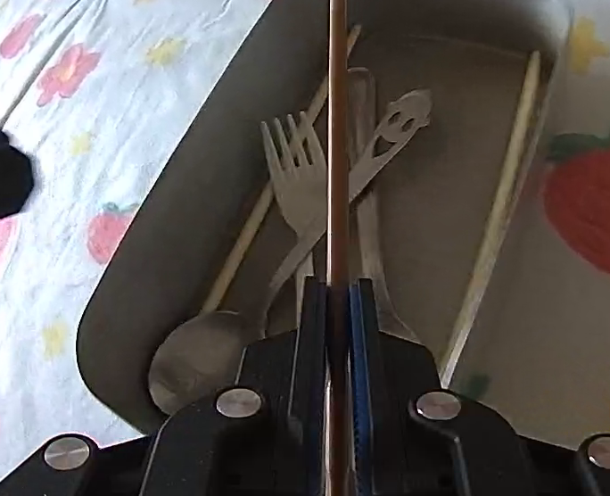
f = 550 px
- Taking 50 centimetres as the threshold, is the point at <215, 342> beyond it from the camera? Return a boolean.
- False
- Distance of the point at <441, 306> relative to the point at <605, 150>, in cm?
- 9.3 centimetres
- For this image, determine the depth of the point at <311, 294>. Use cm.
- 11.7 centimetres
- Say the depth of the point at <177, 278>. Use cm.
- 21.6 centimetres
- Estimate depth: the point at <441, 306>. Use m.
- 0.197 metres
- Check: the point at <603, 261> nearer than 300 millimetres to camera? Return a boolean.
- True
